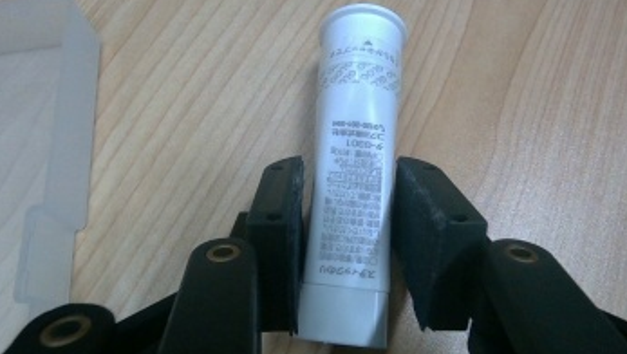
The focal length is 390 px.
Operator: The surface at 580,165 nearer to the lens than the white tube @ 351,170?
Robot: no
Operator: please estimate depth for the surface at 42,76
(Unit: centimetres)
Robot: 13.3
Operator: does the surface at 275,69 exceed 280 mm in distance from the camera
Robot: no
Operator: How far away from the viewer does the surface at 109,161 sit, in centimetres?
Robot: 12.0
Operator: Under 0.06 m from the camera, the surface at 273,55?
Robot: no
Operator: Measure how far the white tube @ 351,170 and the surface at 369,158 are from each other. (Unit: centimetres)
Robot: 0.5
